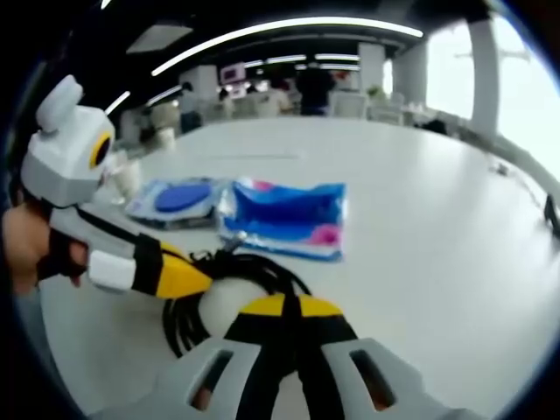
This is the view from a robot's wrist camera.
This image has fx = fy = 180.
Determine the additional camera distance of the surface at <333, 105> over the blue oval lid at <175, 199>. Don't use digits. Fifty-seven inches
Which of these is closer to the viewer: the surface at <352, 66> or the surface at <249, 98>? The surface at <249, 98>
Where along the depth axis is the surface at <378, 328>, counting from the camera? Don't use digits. Four inches
